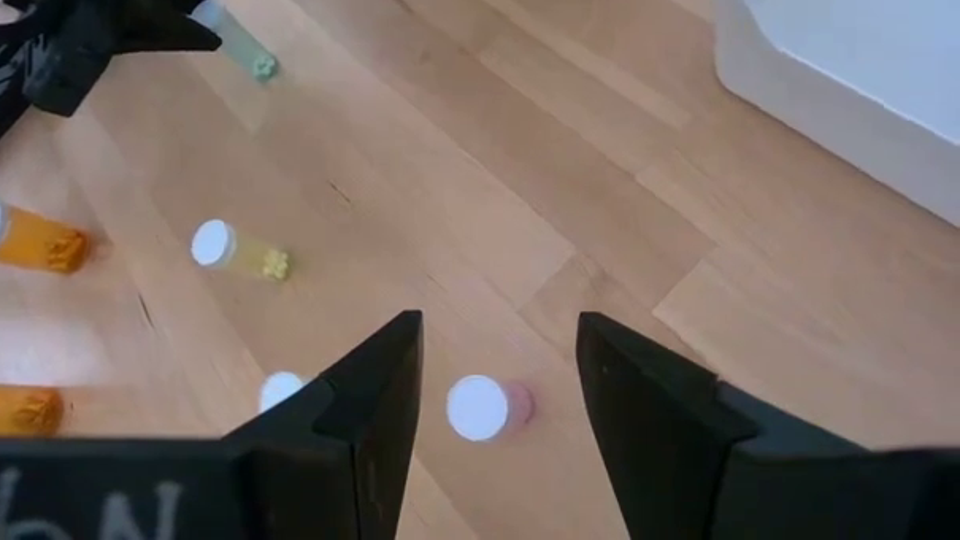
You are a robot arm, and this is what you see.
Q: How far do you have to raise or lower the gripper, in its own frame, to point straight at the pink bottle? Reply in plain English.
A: In the tool frame, the up-or-down offset from the tool line to the pink bottle is 0.077 meters down.
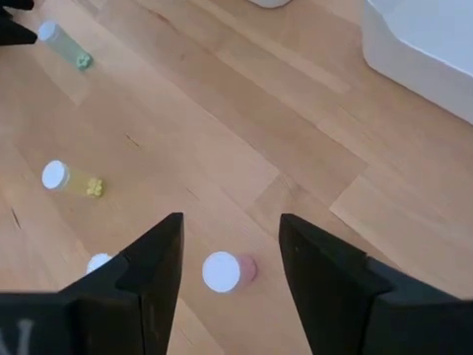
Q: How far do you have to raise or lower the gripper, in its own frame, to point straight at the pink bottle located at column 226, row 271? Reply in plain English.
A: In the tool frame, the up-or-down offset from the tool line to the pink bottle located at column 226, row 271 is 0.076 meters down.
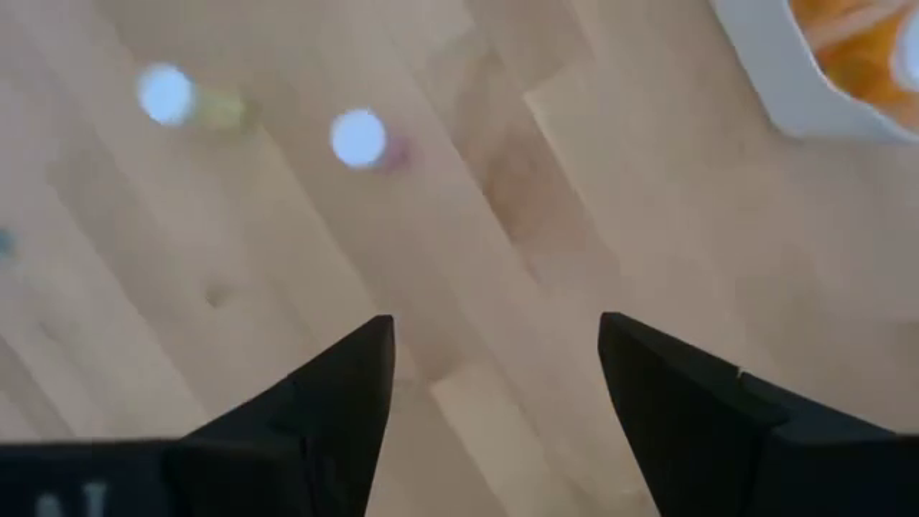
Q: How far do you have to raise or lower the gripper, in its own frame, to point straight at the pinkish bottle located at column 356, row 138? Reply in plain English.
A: In the tool frame, the up-or-down offset from the tool line to the pinkish bottle located at column 356, row 138 is 0.031 meters up.
